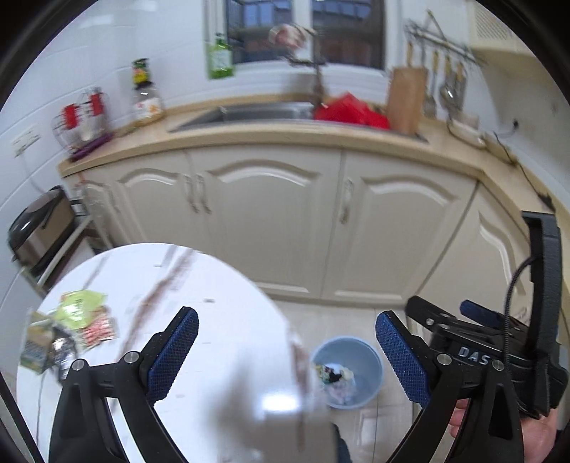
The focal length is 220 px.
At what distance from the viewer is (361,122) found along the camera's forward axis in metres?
0.624

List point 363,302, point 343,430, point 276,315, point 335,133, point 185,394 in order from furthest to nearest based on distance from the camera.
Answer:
1. point 363,302
2. point 343,430
3. point 335,133
4. point 276,315
5. point 185,394

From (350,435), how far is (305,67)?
1639mm

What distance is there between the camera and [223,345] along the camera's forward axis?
253 millimetres

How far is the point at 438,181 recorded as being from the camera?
1.849 ft

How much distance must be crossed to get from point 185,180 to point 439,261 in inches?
39.17

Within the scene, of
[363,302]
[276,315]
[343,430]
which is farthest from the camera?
[363,302]

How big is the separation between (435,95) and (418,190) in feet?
2.300

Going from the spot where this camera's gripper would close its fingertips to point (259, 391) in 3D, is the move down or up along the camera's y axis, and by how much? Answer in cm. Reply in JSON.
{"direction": "down", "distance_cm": 11.9}

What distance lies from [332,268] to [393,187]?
419mm

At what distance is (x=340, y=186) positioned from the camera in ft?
2.123

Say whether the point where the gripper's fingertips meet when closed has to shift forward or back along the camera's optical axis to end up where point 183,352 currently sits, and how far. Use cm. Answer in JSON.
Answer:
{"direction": "back", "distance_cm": 4.0}

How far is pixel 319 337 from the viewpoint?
1.000 metres

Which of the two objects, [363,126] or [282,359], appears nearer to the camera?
[282,359]

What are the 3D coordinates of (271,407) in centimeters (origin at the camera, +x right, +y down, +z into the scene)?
(-1.7, 16.7, 19.9)

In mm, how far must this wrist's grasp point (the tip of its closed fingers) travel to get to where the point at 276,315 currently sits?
159

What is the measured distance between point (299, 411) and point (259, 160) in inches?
24.01

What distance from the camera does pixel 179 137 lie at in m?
0.589

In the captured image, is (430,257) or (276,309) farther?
(430,257)

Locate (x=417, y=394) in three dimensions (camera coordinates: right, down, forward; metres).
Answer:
(0.050, 0.055, 0.064)

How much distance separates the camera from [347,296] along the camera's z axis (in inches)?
40.60

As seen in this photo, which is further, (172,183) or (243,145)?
(172,183)

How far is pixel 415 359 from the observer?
71 mm

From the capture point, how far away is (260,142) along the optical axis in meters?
0.581

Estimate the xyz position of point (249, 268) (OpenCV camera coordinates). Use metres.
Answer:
(-0.167, 0.083, 0.995)

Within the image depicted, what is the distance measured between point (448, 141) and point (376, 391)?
102.1cm

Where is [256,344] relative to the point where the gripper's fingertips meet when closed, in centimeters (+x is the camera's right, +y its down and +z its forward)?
(-3.6, 7.8, 12.3)
